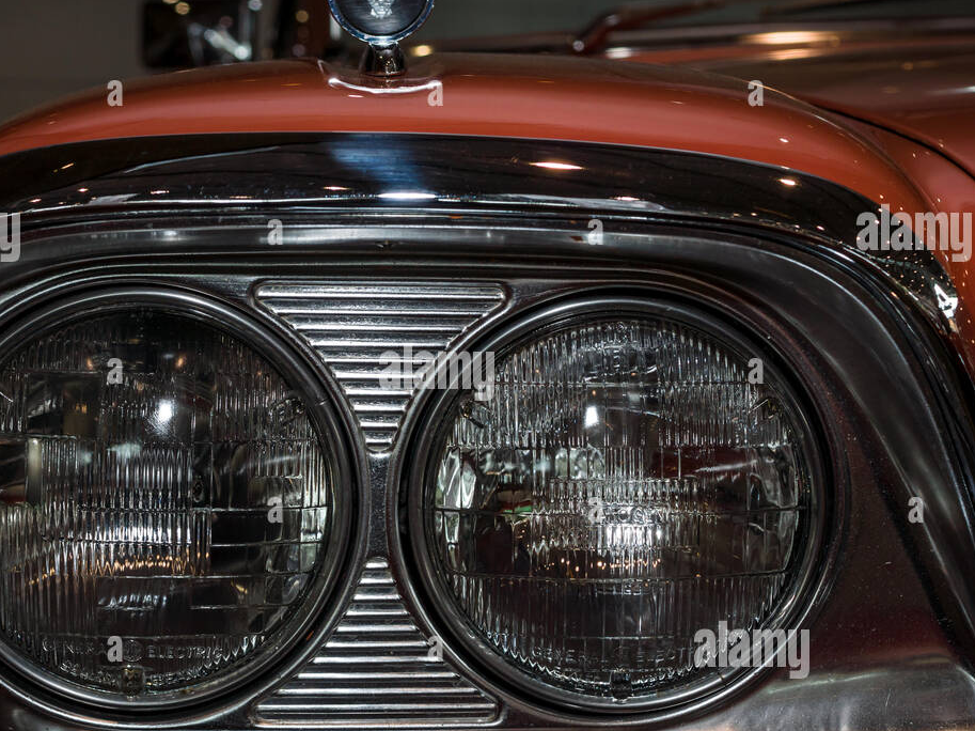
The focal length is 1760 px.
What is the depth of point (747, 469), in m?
0.61
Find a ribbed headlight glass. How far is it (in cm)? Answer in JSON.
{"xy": [139, 503], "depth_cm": 60.5}
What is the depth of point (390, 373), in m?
0.60
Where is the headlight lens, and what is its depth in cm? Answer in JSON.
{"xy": [617, 503], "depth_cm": 61.0}
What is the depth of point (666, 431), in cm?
60.5
